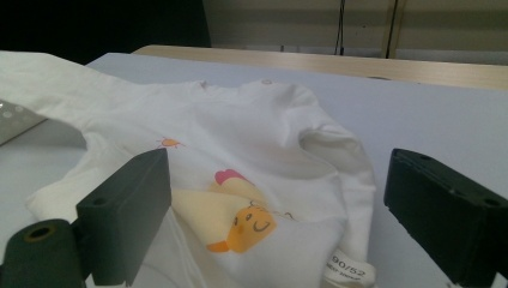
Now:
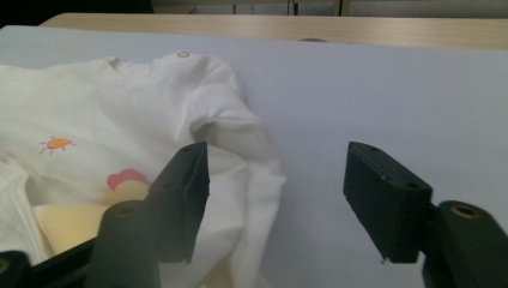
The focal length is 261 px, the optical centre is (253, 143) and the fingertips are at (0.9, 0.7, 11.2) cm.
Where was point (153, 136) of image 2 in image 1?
[257, 143]
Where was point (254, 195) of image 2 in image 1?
[348, 198]
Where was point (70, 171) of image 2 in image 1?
[180, 165]
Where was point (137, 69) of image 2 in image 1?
[224, 91]
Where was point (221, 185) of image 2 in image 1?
[321, 187]
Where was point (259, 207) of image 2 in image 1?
[355, 207]
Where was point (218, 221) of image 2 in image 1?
[324, 214]
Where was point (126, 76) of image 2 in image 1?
[216, 96]
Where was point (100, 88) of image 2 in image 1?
[195, 104]
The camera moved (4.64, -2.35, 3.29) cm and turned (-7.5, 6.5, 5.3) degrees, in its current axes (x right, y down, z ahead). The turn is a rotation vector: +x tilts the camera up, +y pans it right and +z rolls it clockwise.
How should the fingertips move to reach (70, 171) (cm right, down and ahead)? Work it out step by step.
In image 1: (180, 165)
Lens distortion: small
With the camera's turn undone = (180, 165) rotated by (7.5, -6.5, -5.3) degrees = (148, 139)
Disparity in x = 148 − 70 = 78 px
Pixels from centre = 148 − 253 = -105 px
Depth = (focal length × move right − pixels from centre × move ahead) / disparity = (261 × 4.64 − (-105) × 3.29) / 78 = (1211.04 − (-345.45)) / 78 = 1556.49 / 78 = 20.0 cm
Right of the camera ≈ -14.2 cm
Down from the camera ≈ 2.1 cm
Offset = (right, down, depth) − fingertips = (-14.2, 2.1, 20.0) − (0.9, 0.7, 11.2) = (-15.1, 1.4, 8.8) cm
Between the fingers? no
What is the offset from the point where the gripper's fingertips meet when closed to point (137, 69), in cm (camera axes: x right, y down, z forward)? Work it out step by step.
In image 1: (224, 91)
Lens distortion: small
With the camera's turn undone = (224, 91) rotated by (7.5, -6.5, -5.3) degrees = (185, 57)
Disparity in x = 185 − 137 = 48 px
Pixels from centre = 185 − 253 = -68 px
Depth = (focal length × move right − pixels from centre × move ahead) / disparity = (261 × 4.64 − (-68) × 3.29) / 48 = (1211.04 − (-223.72)) / 48 = 1434.76 / 48 = 29.9 cm
Right of the camera ≈ -13.4 cm
Down from the camera ≈ -8.5 cm
Offset = (right, down, depth) − fingertips = (-13.4, -8.5, 29.9) − (0.9, 0.7, 11.2) = (-14.3, -9.2, 18.7) cm
Between the fingers? no
